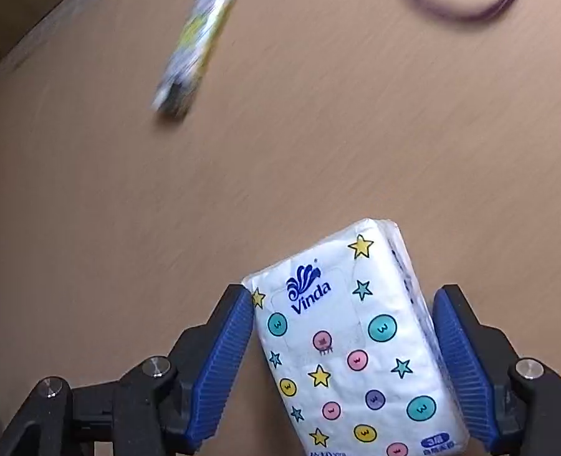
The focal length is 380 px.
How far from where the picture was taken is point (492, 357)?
0.077 m

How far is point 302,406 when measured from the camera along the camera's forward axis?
0.113 metres

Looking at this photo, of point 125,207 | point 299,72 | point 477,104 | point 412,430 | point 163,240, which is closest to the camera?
point 412,430

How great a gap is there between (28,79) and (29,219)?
180 millimetres

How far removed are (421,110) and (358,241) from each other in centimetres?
5.7

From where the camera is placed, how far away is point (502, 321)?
108 mm

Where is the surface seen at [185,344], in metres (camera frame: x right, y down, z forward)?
(-0.025, 0.030, 0.094)

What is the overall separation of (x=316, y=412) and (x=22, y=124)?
39.9 centimetres

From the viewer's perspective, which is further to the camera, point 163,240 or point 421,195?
point 163,240

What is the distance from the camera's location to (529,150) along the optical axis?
4.17 inches

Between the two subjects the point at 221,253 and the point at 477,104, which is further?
the point at 221,253

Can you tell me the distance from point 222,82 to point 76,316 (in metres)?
0.183

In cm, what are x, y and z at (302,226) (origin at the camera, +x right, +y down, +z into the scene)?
(0.8, -0.1, 14.9)

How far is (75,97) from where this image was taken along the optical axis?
0.872ft

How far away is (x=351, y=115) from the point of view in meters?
0.141

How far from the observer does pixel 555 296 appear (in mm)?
99

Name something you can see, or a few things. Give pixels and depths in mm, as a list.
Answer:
- patterned lighter (199,42): 179 mm
- white tissue pack (357,353): 104 mm

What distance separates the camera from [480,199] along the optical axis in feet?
0.375
